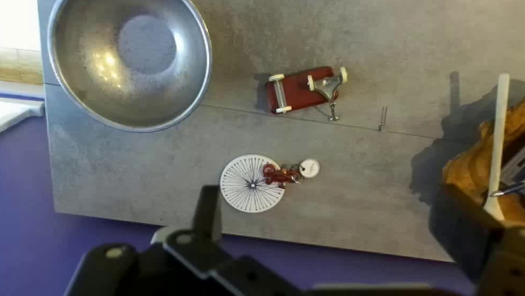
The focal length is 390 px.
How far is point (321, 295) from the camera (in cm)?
9.5
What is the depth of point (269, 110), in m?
0.577
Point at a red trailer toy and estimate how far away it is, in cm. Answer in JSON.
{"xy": [298, 91], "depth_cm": 53.8}
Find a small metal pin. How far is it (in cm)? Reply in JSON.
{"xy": [383, 119], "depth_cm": 57.7}
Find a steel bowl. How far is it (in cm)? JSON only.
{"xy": [132, 49], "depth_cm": 54.8}
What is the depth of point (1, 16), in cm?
145.6
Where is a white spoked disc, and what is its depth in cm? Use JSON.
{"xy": [249, 190], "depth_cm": 62.3}
